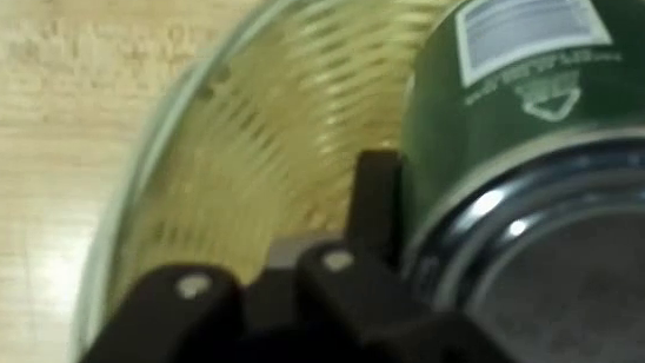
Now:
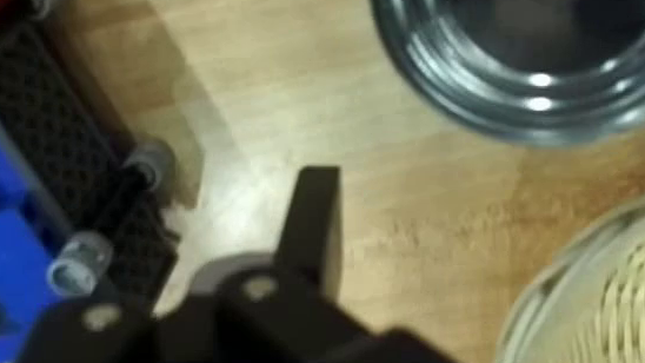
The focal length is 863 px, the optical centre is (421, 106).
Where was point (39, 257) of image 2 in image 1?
out of view
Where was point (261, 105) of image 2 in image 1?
out of view
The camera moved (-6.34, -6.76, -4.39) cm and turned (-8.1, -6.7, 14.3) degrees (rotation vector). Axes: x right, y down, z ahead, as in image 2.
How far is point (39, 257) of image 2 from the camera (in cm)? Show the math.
Match in image 1: out of view, so can't triangulate
Estimated depth ≈ 20.2 cm
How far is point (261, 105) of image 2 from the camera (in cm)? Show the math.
Match in image 1: out of view, so can't triangulate
Estimated depth ≈ 24.5 cm
